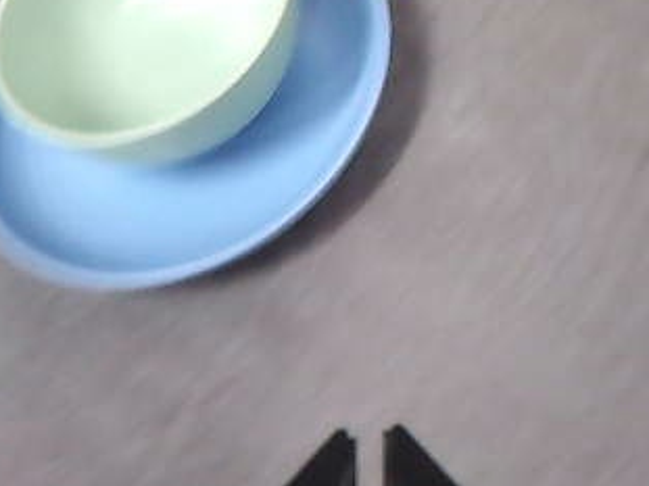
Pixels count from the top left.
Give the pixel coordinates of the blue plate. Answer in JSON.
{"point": [130, 213]}

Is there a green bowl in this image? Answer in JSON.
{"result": true}

